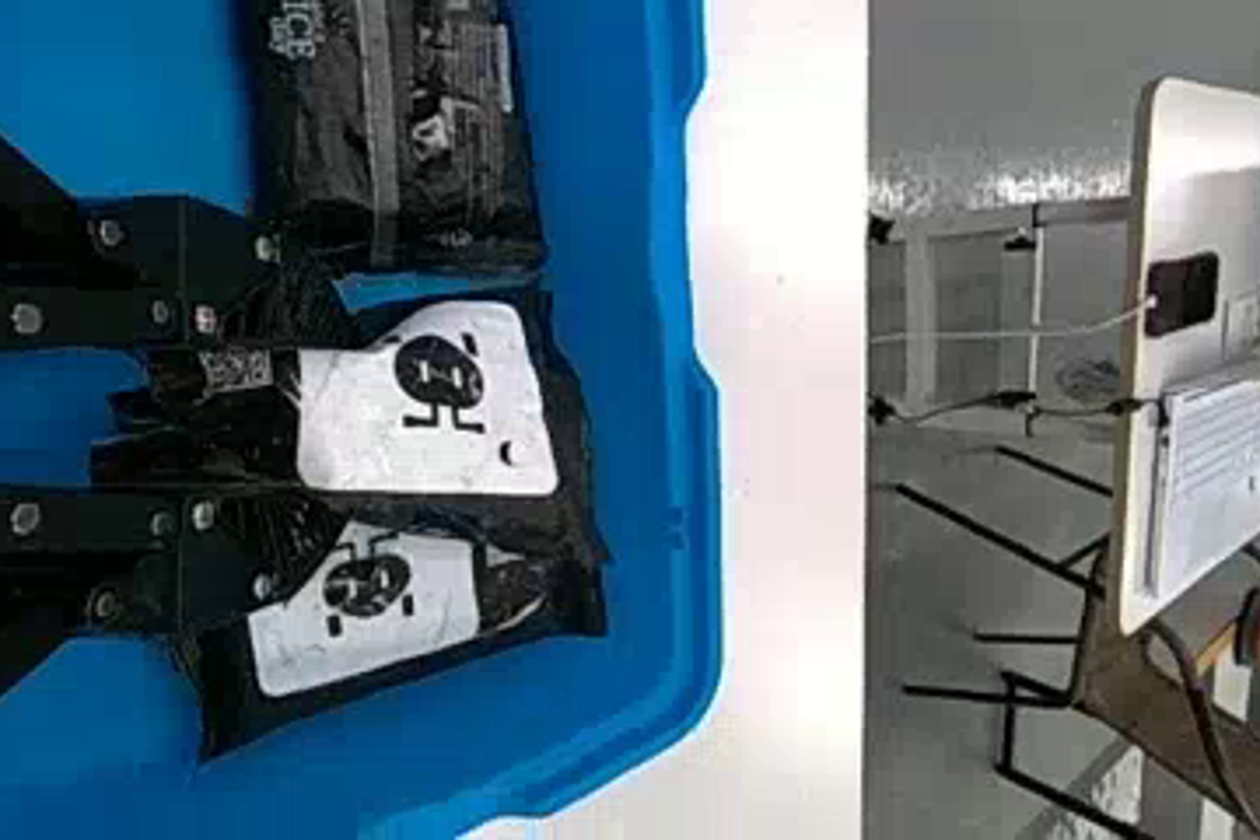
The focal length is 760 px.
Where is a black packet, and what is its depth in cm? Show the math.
Position in the image: (397, 159)
Edge pixels: (260, 136), (526, 136)
Size in the image = 526 - 260 = 266 px
Real size ≈ 7.7 cm
Depth = focal length · real size / size in the image = 760 · 7.7 / 266 = 22.0 cm
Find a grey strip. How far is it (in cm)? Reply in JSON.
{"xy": [379, 113], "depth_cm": 21.1}
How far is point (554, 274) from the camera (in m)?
0.259
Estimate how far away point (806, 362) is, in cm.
37.6
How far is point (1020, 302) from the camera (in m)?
2.001
